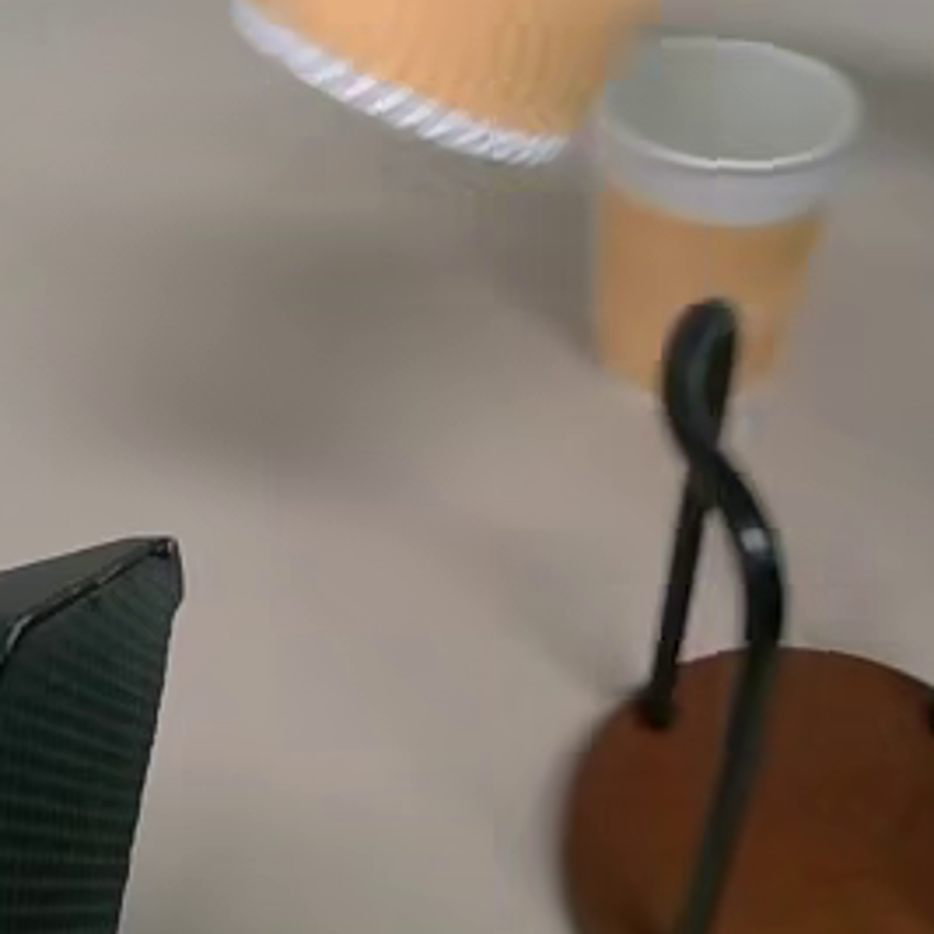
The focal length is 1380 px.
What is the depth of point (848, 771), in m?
0.272
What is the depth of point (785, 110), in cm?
35.7
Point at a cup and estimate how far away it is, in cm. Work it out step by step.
Pixel: (739, 166)
Opposite edges: (598, 178), (810, 251)
Size in the image = √((810 - 598)² + (251 - 178)²) = 224 px
Real size ≈ 5.8 cm
Depth = focal length · real size / size in the image = 1380 · 5.8 / 224 = 35.7 cm
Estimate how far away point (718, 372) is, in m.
0.213
